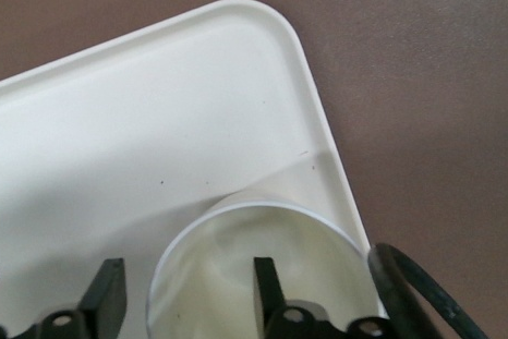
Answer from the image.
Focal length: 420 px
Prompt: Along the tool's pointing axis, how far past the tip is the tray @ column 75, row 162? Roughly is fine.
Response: Still 6 centimetres.

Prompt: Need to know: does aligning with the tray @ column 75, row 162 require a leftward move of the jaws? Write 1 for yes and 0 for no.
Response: 1

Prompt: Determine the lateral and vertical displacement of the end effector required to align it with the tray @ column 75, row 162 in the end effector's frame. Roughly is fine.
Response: It's 6 centimetres left and 3 centimetres up.

